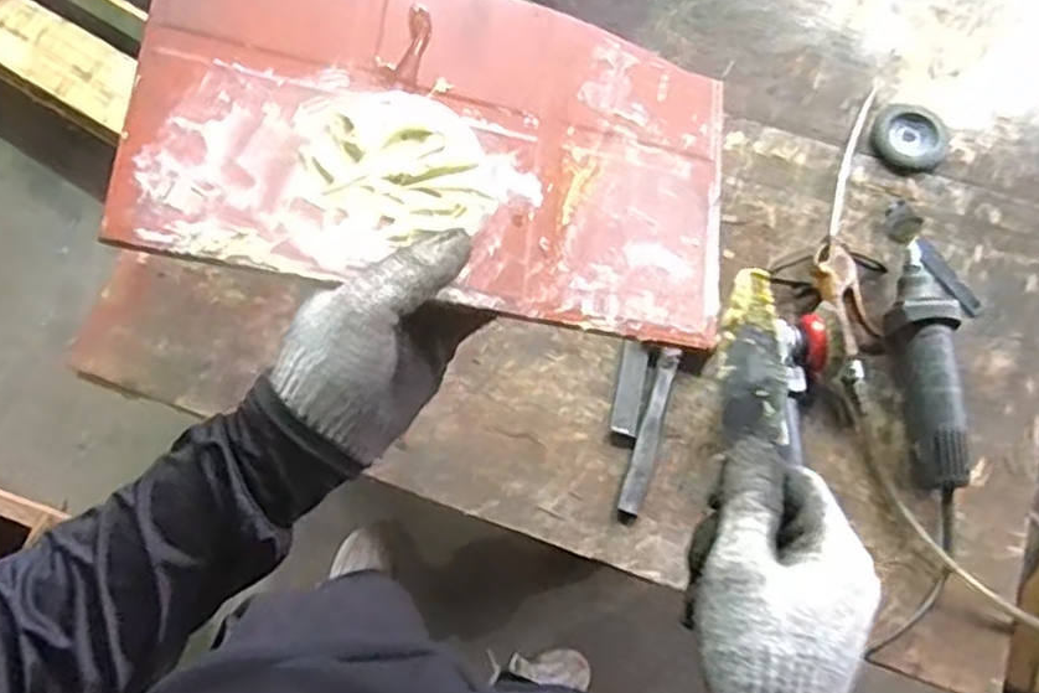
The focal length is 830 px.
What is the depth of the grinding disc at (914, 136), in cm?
102.9
